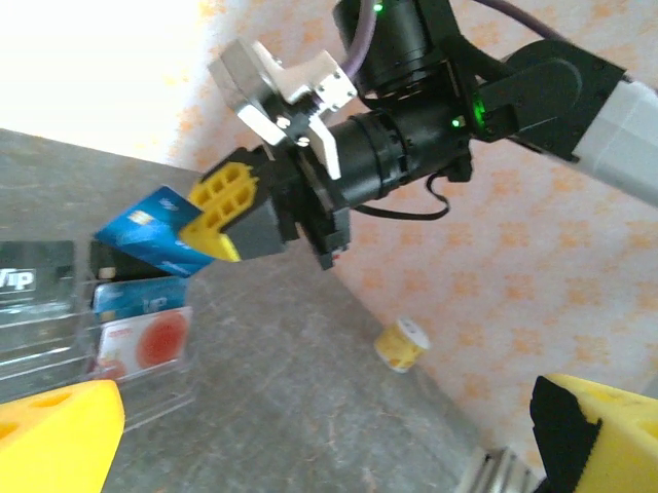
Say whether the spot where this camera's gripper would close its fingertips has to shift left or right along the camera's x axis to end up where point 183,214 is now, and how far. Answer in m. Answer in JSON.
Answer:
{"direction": "left", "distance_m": 0.087}

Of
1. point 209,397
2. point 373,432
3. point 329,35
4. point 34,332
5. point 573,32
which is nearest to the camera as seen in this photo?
point 34,332

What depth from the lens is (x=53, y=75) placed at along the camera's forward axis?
1.767 feet

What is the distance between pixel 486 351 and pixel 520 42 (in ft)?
1.814

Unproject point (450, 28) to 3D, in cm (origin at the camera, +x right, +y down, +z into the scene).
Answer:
(8.1, -14.0, 25.5)

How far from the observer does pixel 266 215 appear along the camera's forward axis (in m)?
0.242

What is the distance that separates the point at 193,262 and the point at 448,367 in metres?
0.619

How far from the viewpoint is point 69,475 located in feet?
0.250

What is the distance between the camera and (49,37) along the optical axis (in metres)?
0.508

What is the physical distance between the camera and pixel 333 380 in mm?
550

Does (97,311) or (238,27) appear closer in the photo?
(97,311)

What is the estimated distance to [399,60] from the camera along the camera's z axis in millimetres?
253

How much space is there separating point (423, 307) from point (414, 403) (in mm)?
211

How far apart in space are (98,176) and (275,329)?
34.0 cm

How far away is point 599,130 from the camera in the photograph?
0.806 feet

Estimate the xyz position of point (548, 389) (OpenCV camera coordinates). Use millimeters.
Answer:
(48, 31, 86)

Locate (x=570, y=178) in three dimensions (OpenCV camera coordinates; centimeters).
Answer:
(40.9, -11.5, 66.7)

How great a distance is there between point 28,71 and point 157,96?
179 millimetres

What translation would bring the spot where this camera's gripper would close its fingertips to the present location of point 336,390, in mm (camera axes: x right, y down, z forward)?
(16, 155, 441)

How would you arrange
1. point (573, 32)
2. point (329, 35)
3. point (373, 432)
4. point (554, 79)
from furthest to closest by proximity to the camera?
point (329, 35) → point (573, 32) → point (373, 432) → point (554, 79)

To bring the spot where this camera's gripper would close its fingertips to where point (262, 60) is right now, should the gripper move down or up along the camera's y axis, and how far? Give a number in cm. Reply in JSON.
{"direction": "up", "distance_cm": 12.4}

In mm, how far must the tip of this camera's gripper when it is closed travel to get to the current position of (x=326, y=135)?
157

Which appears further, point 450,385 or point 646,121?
point 450,385

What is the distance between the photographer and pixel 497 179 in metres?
0.726

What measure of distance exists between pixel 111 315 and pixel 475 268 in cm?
61.7

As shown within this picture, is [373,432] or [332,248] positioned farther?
[373,432]

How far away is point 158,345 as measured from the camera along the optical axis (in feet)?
1.148
